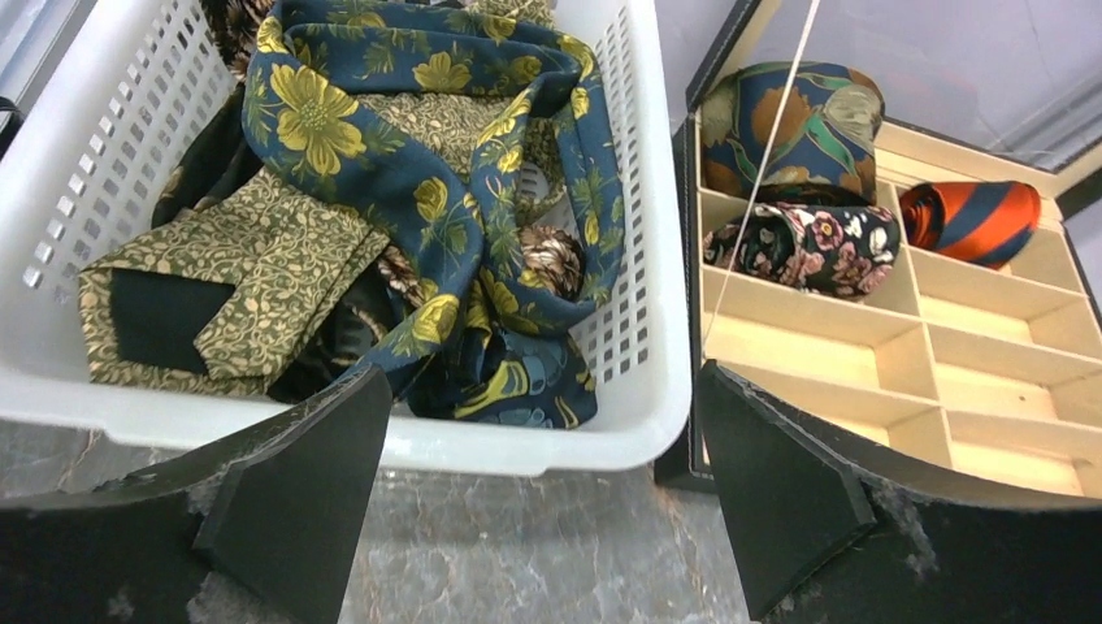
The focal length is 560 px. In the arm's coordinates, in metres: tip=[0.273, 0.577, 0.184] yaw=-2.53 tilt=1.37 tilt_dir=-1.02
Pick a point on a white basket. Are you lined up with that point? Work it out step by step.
White basket: pixel (135, 91)
Where the gripper would land if lowered vertically: (492, 435)
Offset right in the picture ≈ -0.164 m
Offset up in the picture ≈ 0.146 m
Picture right, in the arm's axes = (cos(yaw), sin(yaw)) = (cos(-2.53), sin(-2.53)) = (-0.819, -0.574)
Picture up, in the arm's axes = (-sin(yaw), cos(yaw)) = (0.574, -0.819)
Move = offset right · picture right + offset up · picture up = -0.164 · (-0.819, -0.574) + 0.146 · (0.574, -0.819) = (0.218, -0.025) m
New position = tip + move = (0.273, 0.577) + (0.218, -0.025) = (0.491, 0.552) m
Distance to move = √(0.218² + (-0.025)²) = 0.219 m
Lined up (within 0.02 m)? 0.219 ≥ 0.02, so no
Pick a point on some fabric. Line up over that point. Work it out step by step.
Fabric: pixel (970, 220)
Where the gripper would land if lowered vertically: (492, 435)
Offset right in the picture ≈ 0.323 m
Offset up in the picture ≈ 0.177 m
Picture right, in the arm's axes = (cos(yaw), sin(yaw)) = (cos(-2.53), sin(-2.53)) = (-0.819, -0.574)
Picture up, in the arm's axes = (-sin(yaw), cos(yaw)) = (0.574, -0.819)
Move = offset right · picture right + offset up · picture up = 0.323 · (-0.819, -0.574) + 0.177 · (0.574, -0.819) = (-0.163, -0.330) m
New position = tip + move = (0.273, 0.577) + (-0.163, -0.330) = (0.110, 0.247) m
Distance to move = √((-0.163)² + (-0.330)²) = 0.368 m
Already lined up (within 0.02 m)? 0.368 ≥ 0.02, so no
